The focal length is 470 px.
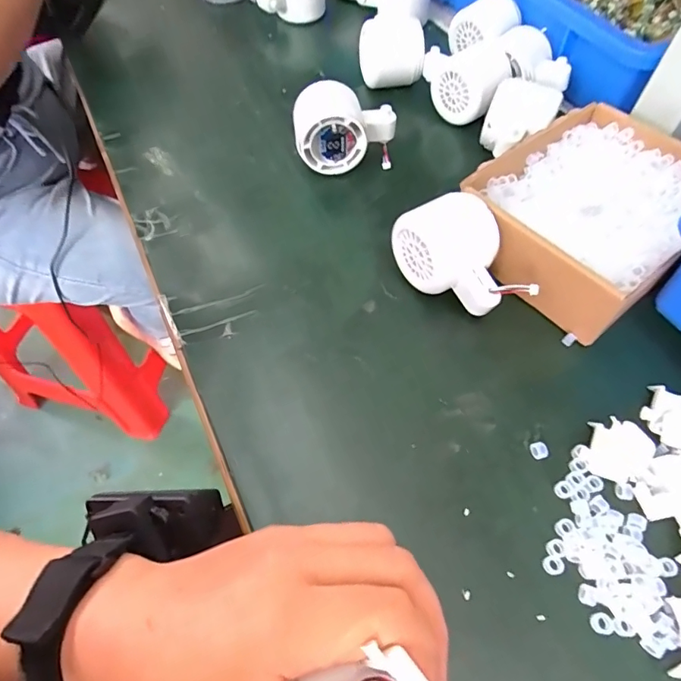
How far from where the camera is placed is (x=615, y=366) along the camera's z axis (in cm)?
31.1

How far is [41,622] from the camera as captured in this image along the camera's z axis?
0.184 metres

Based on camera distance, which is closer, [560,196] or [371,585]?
[371,585]

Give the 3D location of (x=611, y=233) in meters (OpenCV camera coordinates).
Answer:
(0.199, -0.079, 0.348)

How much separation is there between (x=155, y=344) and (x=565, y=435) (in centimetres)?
87.4

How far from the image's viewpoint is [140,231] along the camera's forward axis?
0.371 metres

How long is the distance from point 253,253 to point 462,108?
0.247m

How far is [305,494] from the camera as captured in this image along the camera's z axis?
25.8cm

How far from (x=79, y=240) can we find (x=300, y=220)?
0.352 metres

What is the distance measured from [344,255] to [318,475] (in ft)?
0.572

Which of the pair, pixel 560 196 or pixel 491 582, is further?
pixel 560 196

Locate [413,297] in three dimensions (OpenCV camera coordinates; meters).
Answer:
(0.052, -0.031, 0.339)

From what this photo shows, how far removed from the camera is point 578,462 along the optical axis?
27.4 cm

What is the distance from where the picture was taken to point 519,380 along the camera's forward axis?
0.307 metres

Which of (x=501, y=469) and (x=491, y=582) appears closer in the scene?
(x=491, y=582)

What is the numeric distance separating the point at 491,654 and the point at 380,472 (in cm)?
10.0

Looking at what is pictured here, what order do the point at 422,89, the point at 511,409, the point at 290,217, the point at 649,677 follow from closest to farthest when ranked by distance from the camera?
1. the point at 649,677
2. the point at 511,409
3. the point at 290,217
4. the point at 422,89

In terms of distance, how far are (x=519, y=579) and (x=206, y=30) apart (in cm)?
69.4

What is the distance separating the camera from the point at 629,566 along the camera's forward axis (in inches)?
9.53

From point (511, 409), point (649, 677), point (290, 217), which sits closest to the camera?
point (649, 677)

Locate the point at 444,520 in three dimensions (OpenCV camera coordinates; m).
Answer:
(0.057, 0.098, 0.259)

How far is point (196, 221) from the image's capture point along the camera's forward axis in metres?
0.379

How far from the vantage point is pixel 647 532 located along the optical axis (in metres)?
0.252
